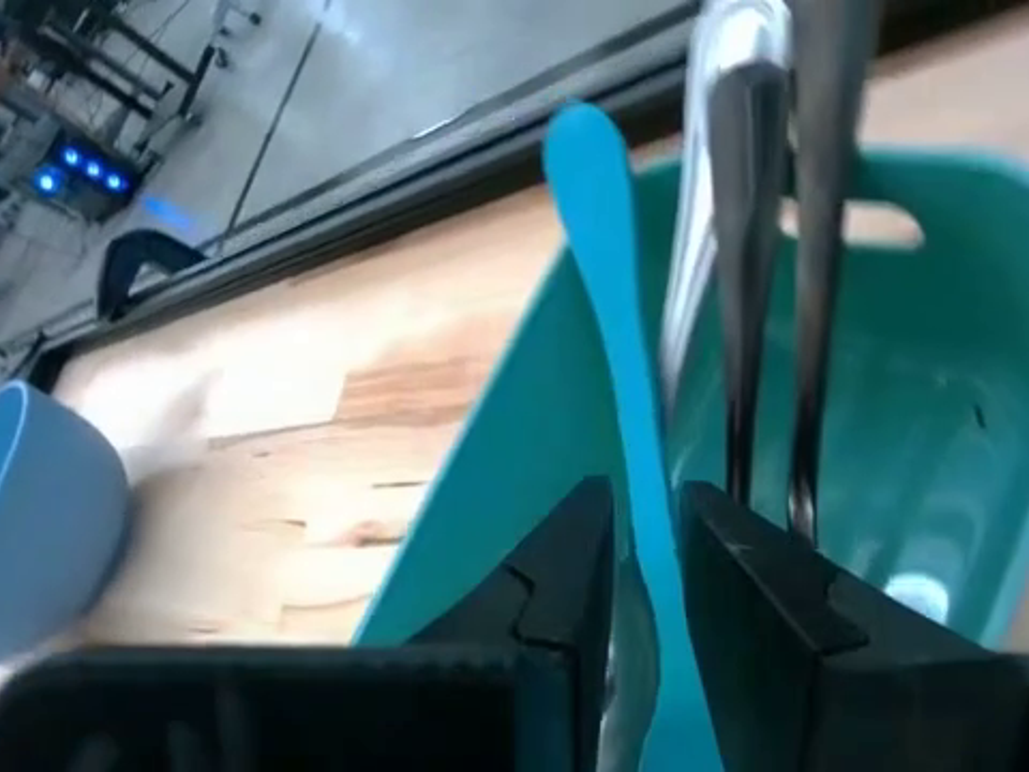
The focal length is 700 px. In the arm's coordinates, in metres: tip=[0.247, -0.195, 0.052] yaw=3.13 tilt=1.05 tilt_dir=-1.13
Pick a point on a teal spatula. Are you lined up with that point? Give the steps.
Teal spatula: at (586, 146)
Where the gripper would land if lowered straight down: (809, 594)
Gap right in the picture: about -0.009 m
Gap up in the picture: about 0.084 m
Picture right, in the arm's axes = (cos(yaw), sin(yaw)) = (cos(3.13), sin(3.13)) = (-1.000, 0.012)
Picture up, in the arm's axes = (-sin(yaw), cos(yaw)) = (-0.012, -1.000)
Move = gap right * picture right + gap up * picture up = -0.009 * (-1.000, 0.012) + 0.084 * (-0.012, -1.000) = (0.008, -0.084) m
Target = tip + move = (0.247, -0.195) + (0.008, -0.084) = (0.255, -0.279) m
Length of the move = sqrt(0.008^2 + (-0.084)^2) = 0.084 m
Lined up (within 0.02 m)? 0.084 >= 0.02, so no
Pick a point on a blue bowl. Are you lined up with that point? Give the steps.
Blue bowl: at (13, 517)
Where the gripper would land if lowered straight down: (809, 594)
Gap right in the picture: about -0.323 m
Gap up in the picture: about 0.065 m
Picture right, in the arm's axes = (cos(yaw), sin(yaw)) = (cos(3.13), sin(3.13)) = (-1.000, 0.012)
Picture up, in the arm's axes = (-sin(yaw), cos(yaw)) = (-0.012, -1.000)
Move = gap right * picture right + gap up * picture up = -0.323 * (-1.000, 0.012) + 0.065 * (-0.012, -1.000) = (0.322, -0.069) m
Target = tip + move = (0.247, -0.195) + (0.322, -0.069) = (0.569, -0.264) m
Length of the move = sqrt(0.322^2 + (-0.069)^2) = 0.329 m
Lined up (within 0.02 m)? 0.329 >= 0.02, so no
